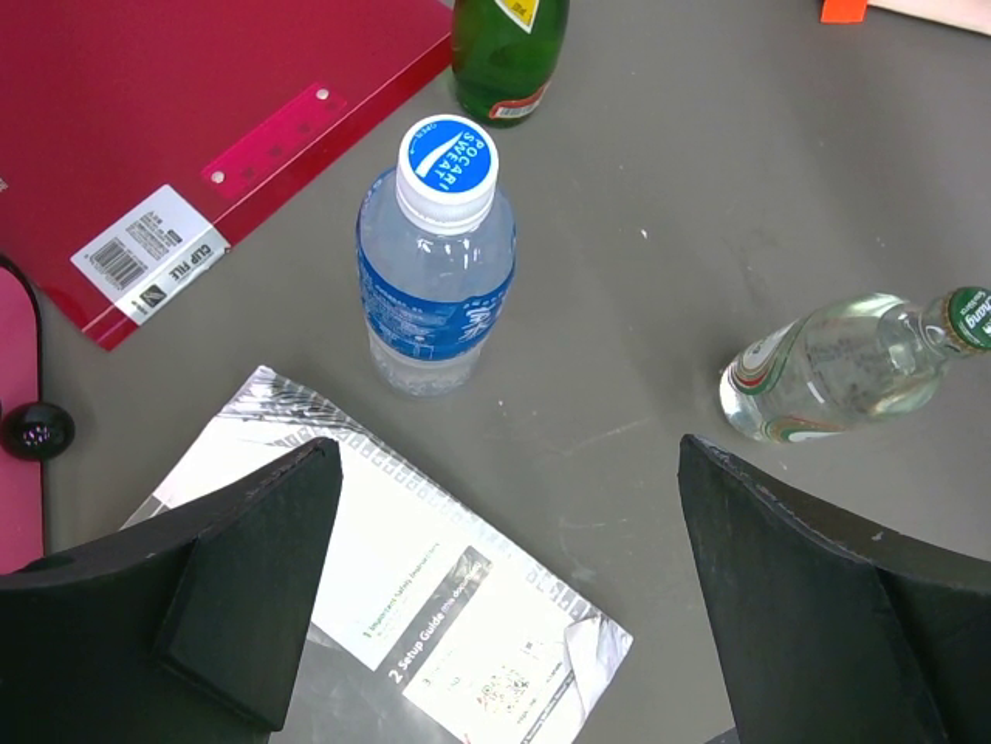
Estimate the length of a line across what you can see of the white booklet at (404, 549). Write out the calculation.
Physical span ≈ 9.6 cm
Endpoints: (341, 646), (442, 492)
Apparent span = √((442 − 341)² + (646 − 492)²) = 184 px
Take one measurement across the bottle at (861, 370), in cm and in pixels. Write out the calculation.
Physical span ≈ 5.7 cm
Endpoints: (844, 303), (874, 420)
Apparent span = √((874 − 844)² + (420 − 303)²) = 121 px
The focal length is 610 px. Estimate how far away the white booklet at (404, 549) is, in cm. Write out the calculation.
Distance = focal length × physical span / apparent span = 610 × 9.6 / 184 = 31.8 cm
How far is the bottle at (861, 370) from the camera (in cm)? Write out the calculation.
Distance = focal length × physical span / apparent span = 610 × 5.7 / 121 = 28.7 cm
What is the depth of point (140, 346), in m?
0.350
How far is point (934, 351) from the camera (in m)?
0.251
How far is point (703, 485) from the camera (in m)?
0.127
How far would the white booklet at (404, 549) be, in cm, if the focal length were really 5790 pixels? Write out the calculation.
Distance = focal length × physical span / apparent span = 5790 × 9.6 / 184 = 302.1 cm
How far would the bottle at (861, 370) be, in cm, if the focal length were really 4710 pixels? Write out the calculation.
Distance = focal length × physical span / apparent span = 4710 × 5.7 / 121 = 221.9 cm
